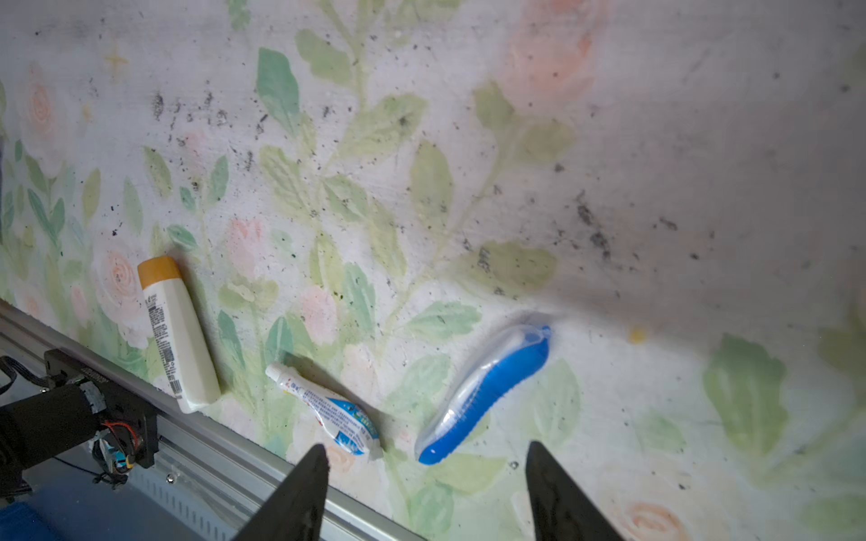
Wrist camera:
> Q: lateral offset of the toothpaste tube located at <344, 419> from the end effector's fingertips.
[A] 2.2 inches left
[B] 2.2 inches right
[A]
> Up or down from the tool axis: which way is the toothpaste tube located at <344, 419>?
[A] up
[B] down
[B]
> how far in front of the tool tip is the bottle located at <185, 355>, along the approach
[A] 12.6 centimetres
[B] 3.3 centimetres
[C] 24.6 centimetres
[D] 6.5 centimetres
[A]
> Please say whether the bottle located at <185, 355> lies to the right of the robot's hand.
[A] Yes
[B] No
[B]
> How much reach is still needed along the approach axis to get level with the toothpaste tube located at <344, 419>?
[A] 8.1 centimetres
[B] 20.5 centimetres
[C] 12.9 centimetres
[A]
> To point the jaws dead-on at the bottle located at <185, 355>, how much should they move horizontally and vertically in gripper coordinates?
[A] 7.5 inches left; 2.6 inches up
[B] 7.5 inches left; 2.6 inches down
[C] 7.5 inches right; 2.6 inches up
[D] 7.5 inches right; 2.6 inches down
[B]
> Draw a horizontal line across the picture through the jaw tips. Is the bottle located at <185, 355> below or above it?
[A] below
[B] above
[B]
